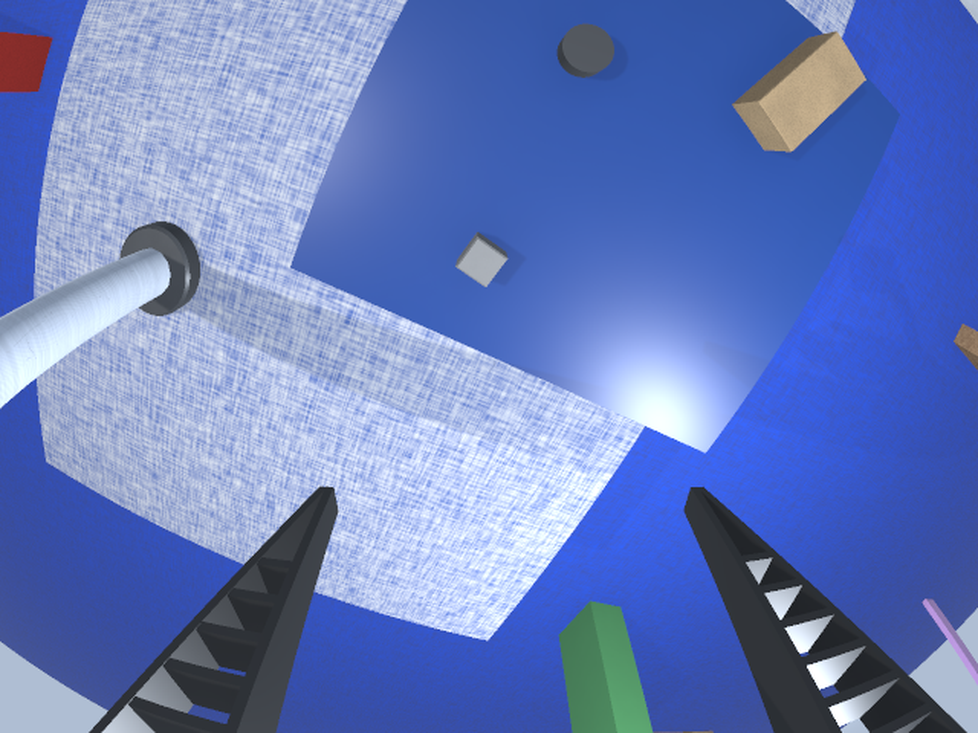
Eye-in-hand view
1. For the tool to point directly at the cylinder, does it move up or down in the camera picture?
up
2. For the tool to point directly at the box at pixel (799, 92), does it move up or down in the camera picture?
up
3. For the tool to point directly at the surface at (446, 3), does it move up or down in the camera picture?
up
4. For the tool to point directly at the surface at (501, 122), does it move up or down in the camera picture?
up
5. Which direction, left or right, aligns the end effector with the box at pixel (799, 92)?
right
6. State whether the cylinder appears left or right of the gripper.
right
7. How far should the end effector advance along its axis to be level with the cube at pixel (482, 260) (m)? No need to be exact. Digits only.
0.29
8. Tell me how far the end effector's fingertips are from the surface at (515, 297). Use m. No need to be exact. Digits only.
0.32
